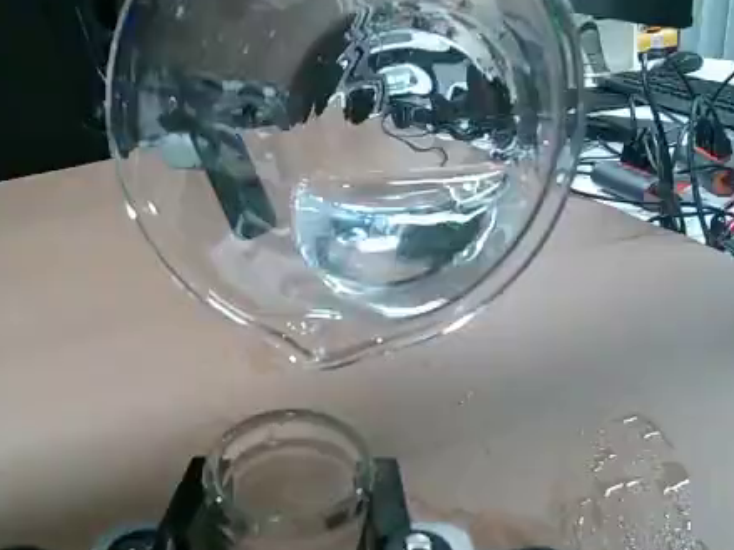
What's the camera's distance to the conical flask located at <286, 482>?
~6 in

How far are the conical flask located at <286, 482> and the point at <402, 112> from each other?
~4 in

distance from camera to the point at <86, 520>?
~14 in

